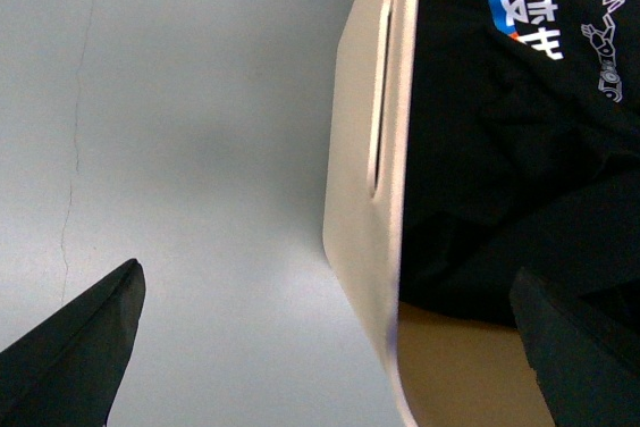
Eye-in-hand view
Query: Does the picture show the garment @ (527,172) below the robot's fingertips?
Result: No.
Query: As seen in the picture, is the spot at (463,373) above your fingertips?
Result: No.
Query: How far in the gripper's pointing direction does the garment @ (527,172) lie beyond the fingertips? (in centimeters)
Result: 18.9 centimeters more.
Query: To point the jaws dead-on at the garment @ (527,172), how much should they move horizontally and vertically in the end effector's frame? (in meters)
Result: The gripper should go 0.153 meters right and 0.070 meters down.
